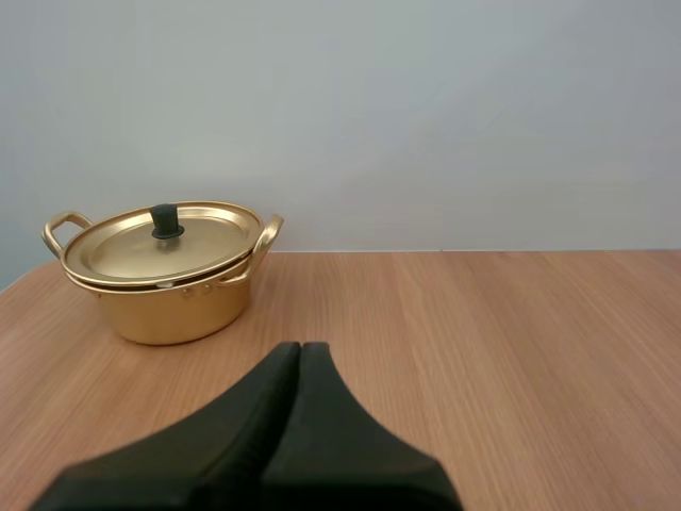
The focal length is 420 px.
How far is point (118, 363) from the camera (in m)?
0.334
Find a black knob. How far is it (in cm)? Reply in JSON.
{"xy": [165, 223], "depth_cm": 35.5}
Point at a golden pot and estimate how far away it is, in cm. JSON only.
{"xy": [176, 313], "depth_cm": 32.6}
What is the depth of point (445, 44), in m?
0.392
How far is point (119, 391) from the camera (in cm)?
30.6
